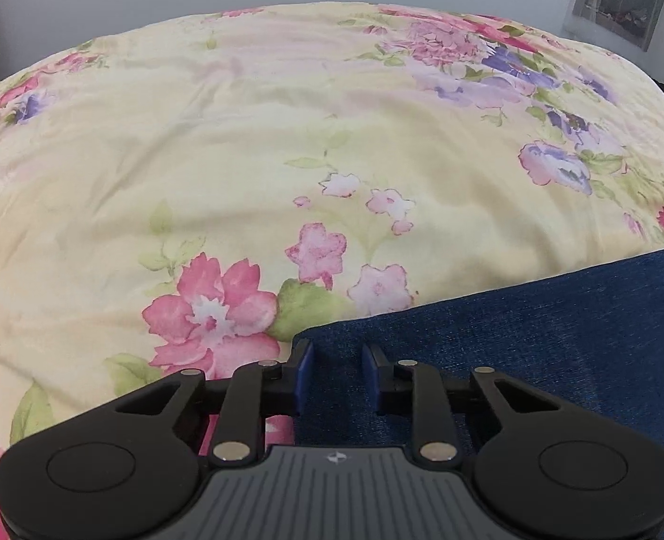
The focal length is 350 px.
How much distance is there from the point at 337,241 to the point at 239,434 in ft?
0.439

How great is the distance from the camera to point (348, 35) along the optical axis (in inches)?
14.87

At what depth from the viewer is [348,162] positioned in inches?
8.84

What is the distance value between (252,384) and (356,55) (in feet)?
1.200

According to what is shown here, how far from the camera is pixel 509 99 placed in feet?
0.958

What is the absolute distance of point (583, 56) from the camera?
44.4 cm

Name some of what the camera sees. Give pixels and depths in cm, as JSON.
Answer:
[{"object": "bed cover", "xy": [240, 161], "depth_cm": 22.2}, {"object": "pants", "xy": [546, 328], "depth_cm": 14.7}]

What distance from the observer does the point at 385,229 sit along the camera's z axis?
19.3 centimetres

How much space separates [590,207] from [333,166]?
7.73 inches

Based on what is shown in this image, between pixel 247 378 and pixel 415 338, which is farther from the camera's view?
pixel 415 338

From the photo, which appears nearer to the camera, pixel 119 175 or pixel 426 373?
pixel 426 373

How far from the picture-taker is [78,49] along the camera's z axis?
0.459 m

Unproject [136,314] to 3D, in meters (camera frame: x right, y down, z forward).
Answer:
(-0.099, 0.023, 0.158)

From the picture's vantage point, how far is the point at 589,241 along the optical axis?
0.633 ft

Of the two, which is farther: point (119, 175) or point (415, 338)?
point (119, 175)

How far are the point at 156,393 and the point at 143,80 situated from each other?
0.369m

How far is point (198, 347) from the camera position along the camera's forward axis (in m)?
0.152

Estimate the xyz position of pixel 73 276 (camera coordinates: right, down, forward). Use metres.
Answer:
(-0.153, 0.004, 0.167)
